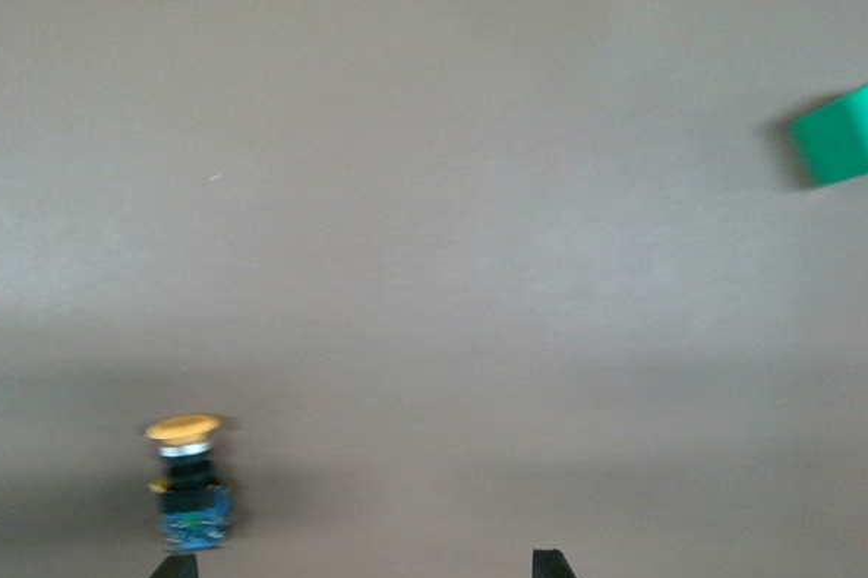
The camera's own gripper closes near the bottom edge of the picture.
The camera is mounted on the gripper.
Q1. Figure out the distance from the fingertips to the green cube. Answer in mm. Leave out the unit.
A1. 389

